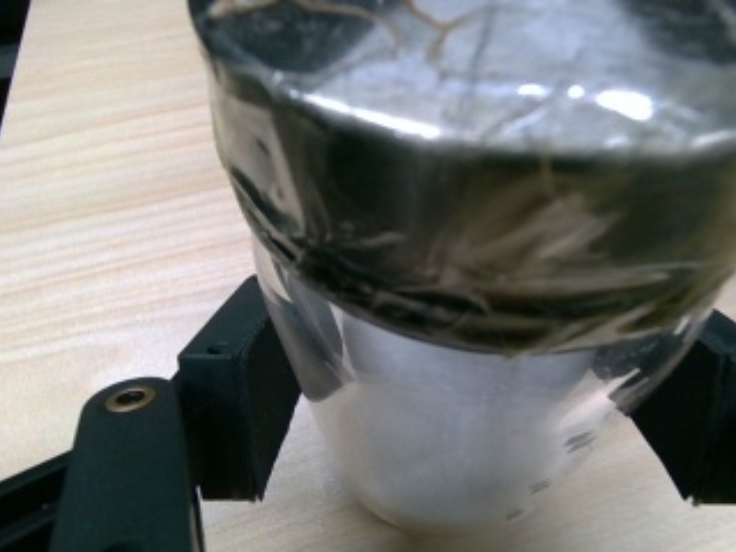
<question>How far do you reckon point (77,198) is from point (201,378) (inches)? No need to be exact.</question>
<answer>10in</answer>
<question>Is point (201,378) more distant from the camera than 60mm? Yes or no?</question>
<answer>yes</answer>
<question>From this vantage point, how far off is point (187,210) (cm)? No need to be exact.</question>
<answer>27cm</answer>
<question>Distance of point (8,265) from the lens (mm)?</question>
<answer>255mm</answer>
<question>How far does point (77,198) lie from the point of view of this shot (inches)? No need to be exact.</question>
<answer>11in</answer>
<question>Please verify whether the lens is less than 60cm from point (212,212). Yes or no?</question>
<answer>yes</answer>
